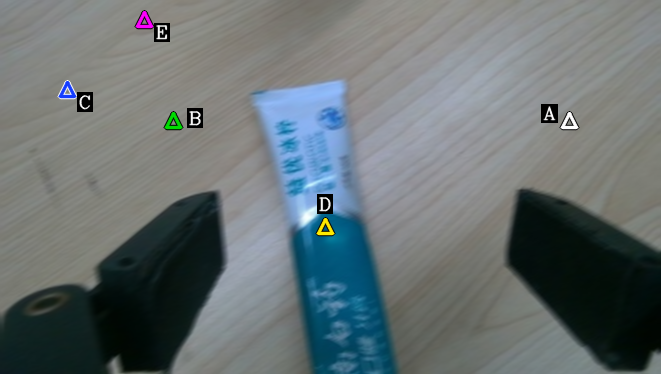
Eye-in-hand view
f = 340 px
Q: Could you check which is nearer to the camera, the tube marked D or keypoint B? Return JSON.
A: {"result": "tube marked D"}
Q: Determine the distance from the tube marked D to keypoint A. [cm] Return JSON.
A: {"result_cm": 13.2}
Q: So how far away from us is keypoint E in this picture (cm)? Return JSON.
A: {"result_cm": 19.6}
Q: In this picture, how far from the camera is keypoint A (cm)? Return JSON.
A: {"result_cm": 16.6}
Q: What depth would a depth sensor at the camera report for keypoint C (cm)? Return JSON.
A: {"result_cm": 19.0}
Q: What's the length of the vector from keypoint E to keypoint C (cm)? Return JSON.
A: {"result_cm": 5.9}
